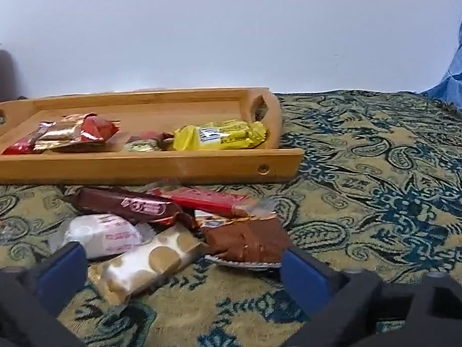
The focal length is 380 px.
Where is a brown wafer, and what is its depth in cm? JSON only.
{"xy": [248, 238], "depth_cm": 20.9}
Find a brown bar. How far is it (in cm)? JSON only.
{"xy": [129, 207], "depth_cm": 23.8}
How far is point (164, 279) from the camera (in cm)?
20.2
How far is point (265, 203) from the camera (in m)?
0.26
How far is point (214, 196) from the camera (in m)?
0.26
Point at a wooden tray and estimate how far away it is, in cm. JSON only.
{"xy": [109, 166], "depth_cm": 30.4}
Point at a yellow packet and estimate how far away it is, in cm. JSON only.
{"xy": [220, 136], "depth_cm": 32.2}
